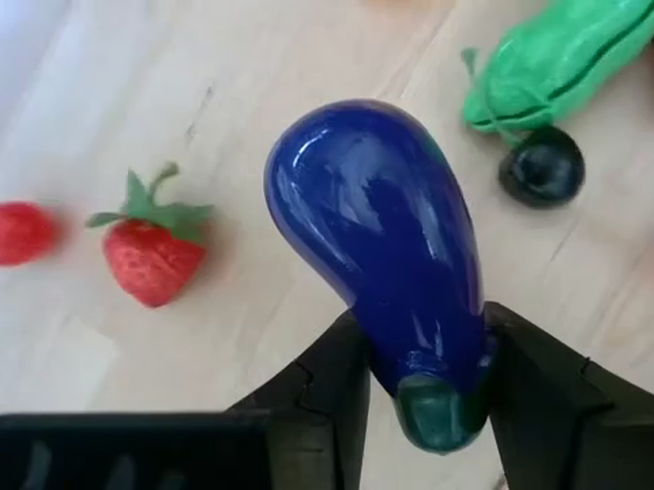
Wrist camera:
(1) So how far is the strawberry at (154, 240) from the dark berry at (541, 172) in cm? Just the number.
Solution: 12.1
(2) Need the closer of the strawberry at (154, 240) and the glossy purple toy eggplant to the camera.
Solution: glossy purple toy eggplant
(3) Longest visible extent of the glossy purple toy eggplant in cm? Just the number.
Solution: 5.9
(4) Would a 4 centimeters slot accommodate the dark berry widthwise?
Solution: yes
